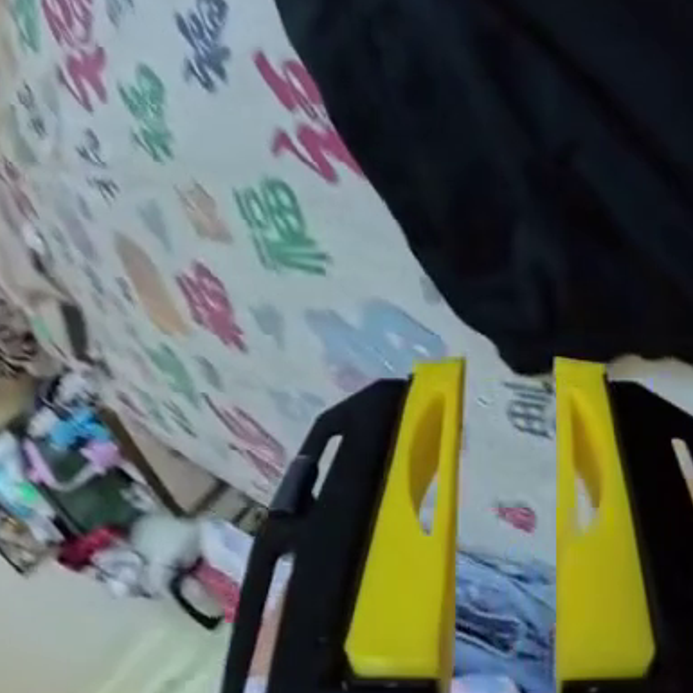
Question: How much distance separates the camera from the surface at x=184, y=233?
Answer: ~0.681 m

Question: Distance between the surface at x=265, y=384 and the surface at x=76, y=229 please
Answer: ~0.605 m

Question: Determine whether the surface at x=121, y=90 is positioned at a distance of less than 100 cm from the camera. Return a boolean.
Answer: True

